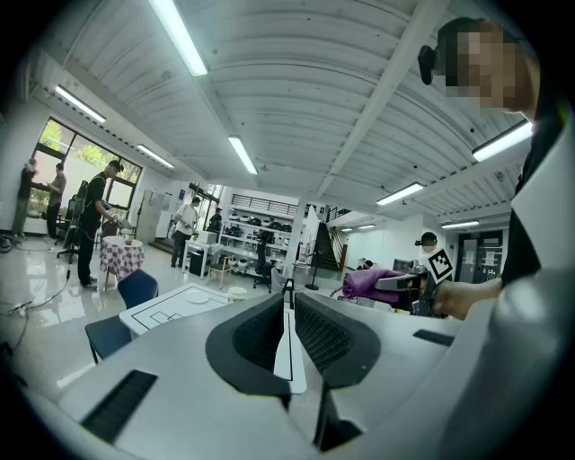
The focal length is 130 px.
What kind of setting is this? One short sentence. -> It's a large indoor workshop or lab-like room with a shiny floor and strip lights on a white ceiling.
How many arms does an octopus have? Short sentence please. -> An octopus has eight arms.
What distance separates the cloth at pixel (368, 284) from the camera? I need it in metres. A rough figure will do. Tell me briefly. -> About 0.3 metres.
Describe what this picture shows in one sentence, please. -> A wide-angle gripper camera view of a bright indoor workspace with several people standing around, tables, chairs and shelves, and a person with a blurred face close by on the right.
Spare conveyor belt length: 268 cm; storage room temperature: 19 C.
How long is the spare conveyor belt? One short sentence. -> The spare conveyor belt is 268 cm long.
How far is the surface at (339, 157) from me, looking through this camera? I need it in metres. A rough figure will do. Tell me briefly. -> That's 2.3 metres.
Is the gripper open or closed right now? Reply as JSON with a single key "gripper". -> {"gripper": "open"}
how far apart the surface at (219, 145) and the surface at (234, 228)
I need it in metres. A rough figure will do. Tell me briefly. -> I get 2.4 metres.
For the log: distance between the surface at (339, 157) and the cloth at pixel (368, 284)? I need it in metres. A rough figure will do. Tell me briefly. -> Somewhere around 2.6 metres.
